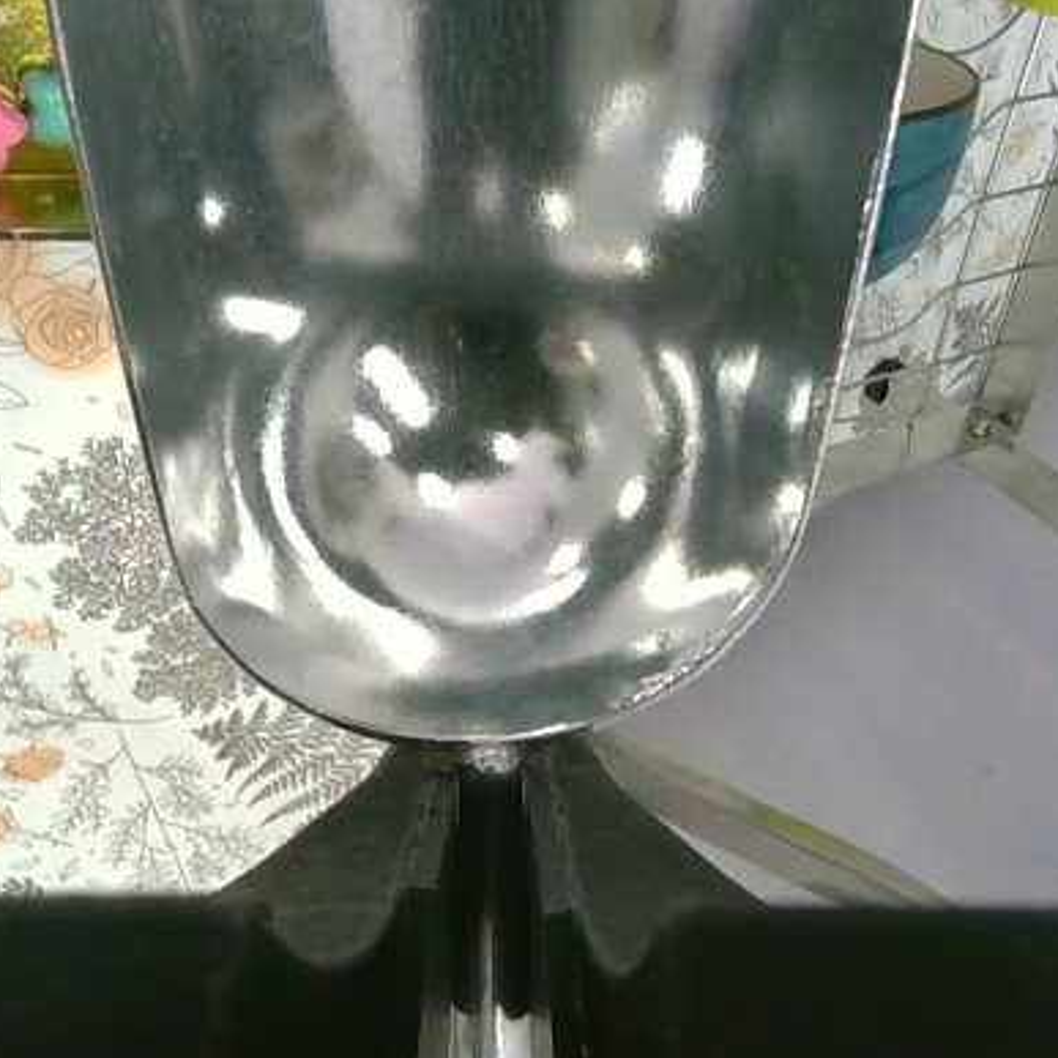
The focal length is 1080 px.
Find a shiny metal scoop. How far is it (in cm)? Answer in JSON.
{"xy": [485, 206], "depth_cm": 9.1}
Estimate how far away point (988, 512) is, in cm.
59.7
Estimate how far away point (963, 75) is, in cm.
28.2
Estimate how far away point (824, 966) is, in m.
0.033
